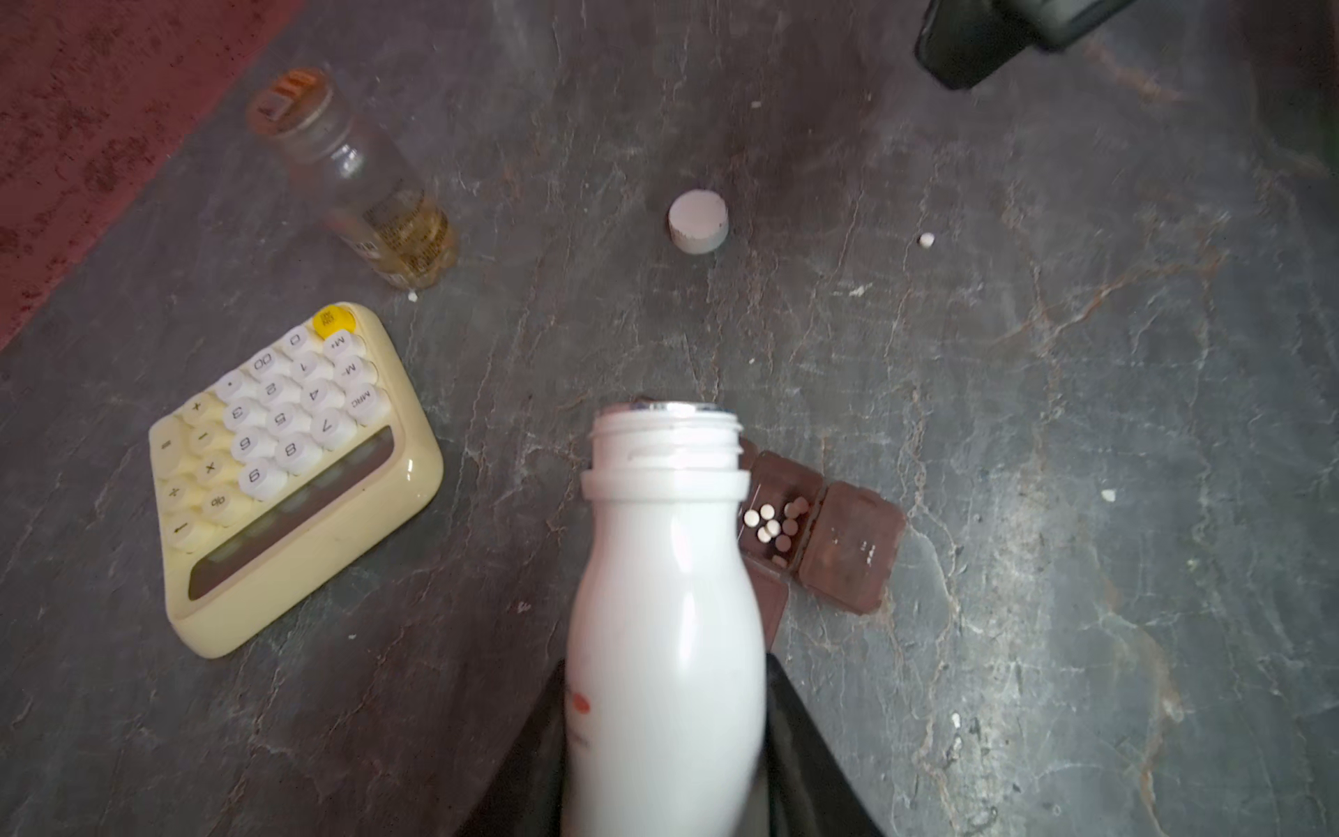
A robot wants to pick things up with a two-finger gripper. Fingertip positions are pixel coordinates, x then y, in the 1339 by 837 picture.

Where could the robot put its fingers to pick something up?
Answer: [[653, 235], [746, 219]]

